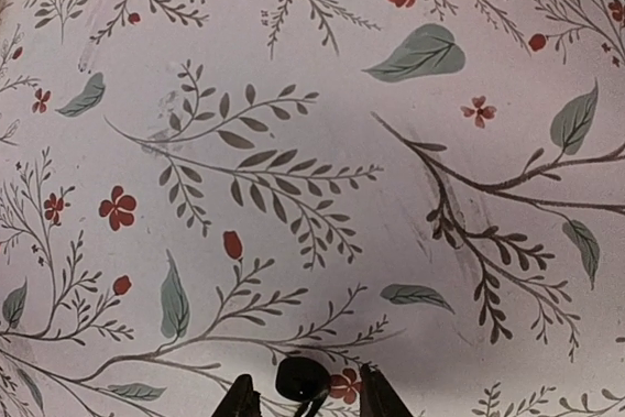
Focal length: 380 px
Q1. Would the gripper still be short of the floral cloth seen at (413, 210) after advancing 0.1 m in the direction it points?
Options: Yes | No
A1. No

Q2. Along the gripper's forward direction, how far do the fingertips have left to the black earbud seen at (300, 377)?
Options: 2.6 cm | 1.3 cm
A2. 1.3 cm

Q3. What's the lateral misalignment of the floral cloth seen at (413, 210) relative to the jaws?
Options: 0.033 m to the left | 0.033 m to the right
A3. 0.033 m to the right

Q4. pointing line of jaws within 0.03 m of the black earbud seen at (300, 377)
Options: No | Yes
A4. Yes

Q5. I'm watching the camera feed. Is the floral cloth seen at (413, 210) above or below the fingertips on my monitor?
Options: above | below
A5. above

